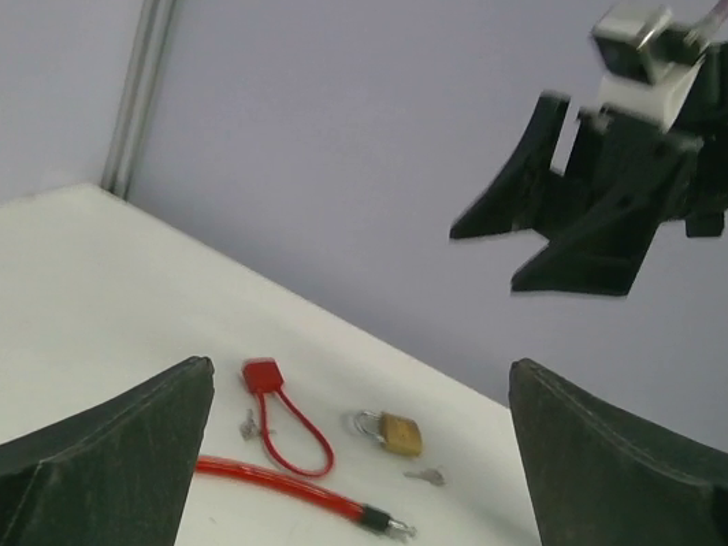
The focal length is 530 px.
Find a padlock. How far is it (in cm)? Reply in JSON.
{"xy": [397, 434], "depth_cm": 53.3}
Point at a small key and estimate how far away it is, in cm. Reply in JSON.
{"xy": [430, 475], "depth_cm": 52.4}
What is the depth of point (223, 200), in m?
0.755
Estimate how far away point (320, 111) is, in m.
0.682
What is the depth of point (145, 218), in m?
0.715
